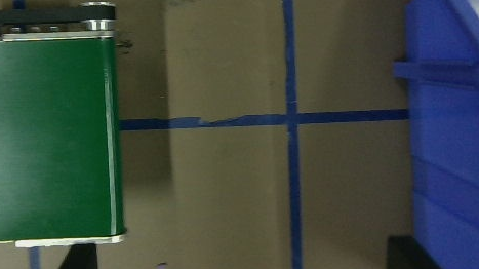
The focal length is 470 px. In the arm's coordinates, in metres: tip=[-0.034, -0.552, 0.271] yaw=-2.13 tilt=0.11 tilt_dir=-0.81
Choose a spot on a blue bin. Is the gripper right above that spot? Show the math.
Blue bin: at (452, 66)
Where the gripper would land: (209, 144)
Offset right in the image ≈ 0.172 m
Offset up in the image ≈ 0.065 m
Image right, in the arm's axes = (cos(yaw), sin(yaw)) = (cos(-2.13), sin(-2.13)) = (-0.531, -0.848)
Image up, in the arm's axes = (-sin(yaw), cos(yaw)) = (0.848, -0.531)
Move = offset right × image right + offset up × image up = 0.172 × (-0.531, -0.848) + 0.065 × (0.848, -0.531) = (-0.036, -0.180) m
Target = tip + move = (-0.034, -0.552) + (-0.036, -0.180) = (-0.070, -0.732) m
Distance to move = √((-0.036)² + (-0.180)²) = 0.184 m
Lined up (within 0.02 m)? 0.184 ≥ 0.02, so no
